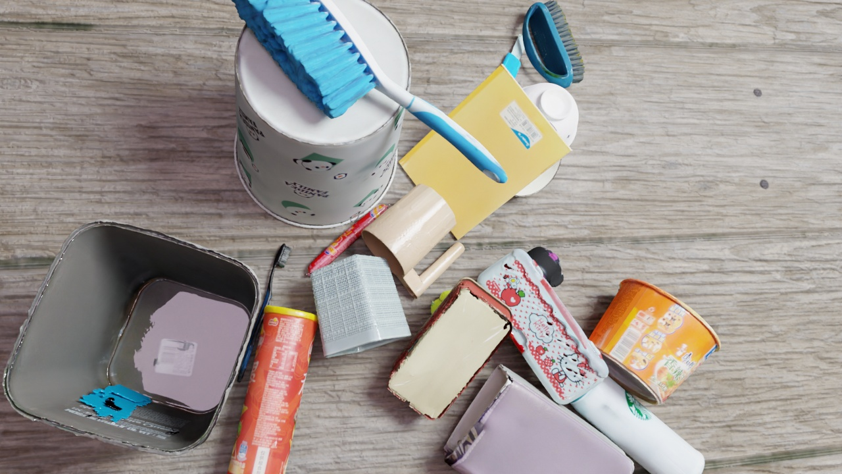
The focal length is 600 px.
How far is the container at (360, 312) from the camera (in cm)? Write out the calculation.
Opposite edges: (342, 259), (369, 348)
Physical size ≈ 11.9 cm
Size in the image = sqrt((369 - 342)^2 + (348 - 259)^2) = 93 px
Distance = focal length * physical size / size in the image = 600 * 11.9 / 93 = 76.8 cm
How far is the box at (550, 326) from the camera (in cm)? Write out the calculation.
Opposite edges: (497, 260), (588, 392)
Physical size ≈ 20.7 cm
Size in the image = sqrt((588 - 497)^2 + (392 - 260)^2) = 160 px
Distance = focal length * physical size / size in the image = 600 * 20.7 / 160 = 77.6 cm
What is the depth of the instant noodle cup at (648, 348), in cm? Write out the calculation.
Opposite edges: (620, 283), (709, 356)
Physical size ≈ 15.6 cm
Size in the image = sqrt((709 - 620)^2 + (356 - 283)^2) = 115 px
Distance = focal length * physical size / size in the image = 600 * 15.6 / 115 = 81.4 cm
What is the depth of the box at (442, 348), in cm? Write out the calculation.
Opposite edges: (494, 296), (408, 404)
Physical size ≈ 17.4 cm
Size in the image = sqrt((494 - 408)^2 + (404 - 296)^2) = 138 px
Distance = focal length * physical size / size in the image = 600 * 17.4 / 138 = 75.7 cm
